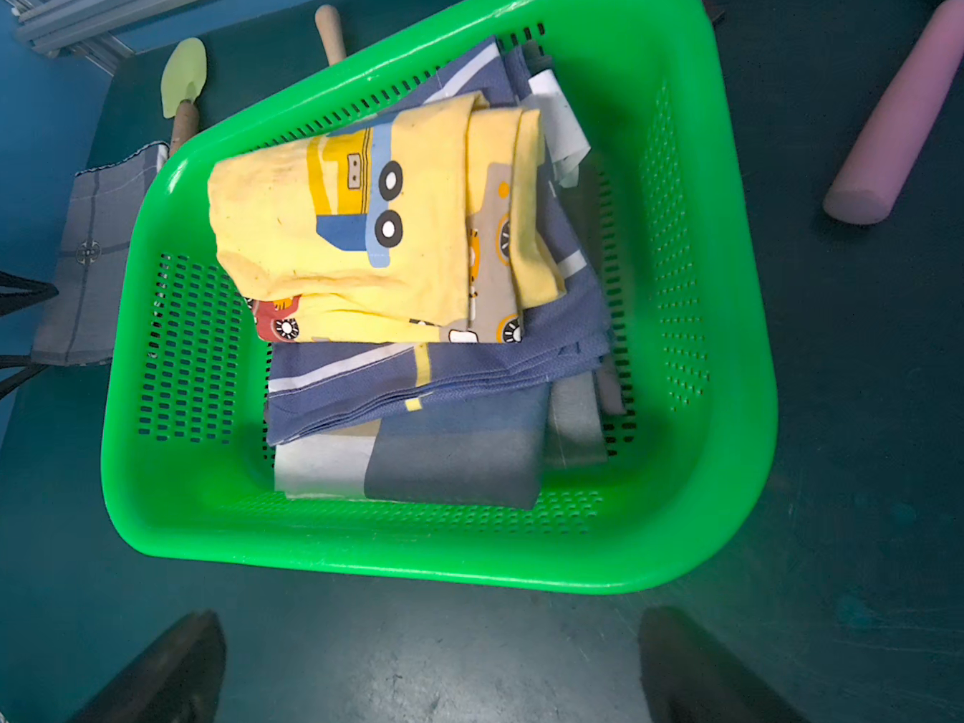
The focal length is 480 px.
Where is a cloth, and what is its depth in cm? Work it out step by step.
Pixel: (74, 339)
Edges: (66, 364), (123, 161)
Apparent size = sqrt((123 - 66)^2 + (364 - 161)^2) = 211 px
Physical size ≈ 22.6 cm
Depth = focal length * physical size / apparent size = 480 * 22.6 / 211 = 51.4 cm
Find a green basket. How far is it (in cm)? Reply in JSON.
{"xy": [632, 522], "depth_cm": 18.8}
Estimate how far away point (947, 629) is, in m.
0.199
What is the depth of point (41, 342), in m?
0.575
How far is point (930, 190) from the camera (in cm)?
22.9
